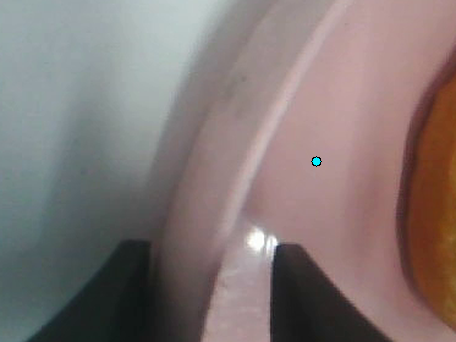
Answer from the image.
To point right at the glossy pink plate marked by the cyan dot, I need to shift 0.024 m right and 0.012 m up.
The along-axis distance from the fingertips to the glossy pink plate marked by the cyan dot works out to 0.033 m.
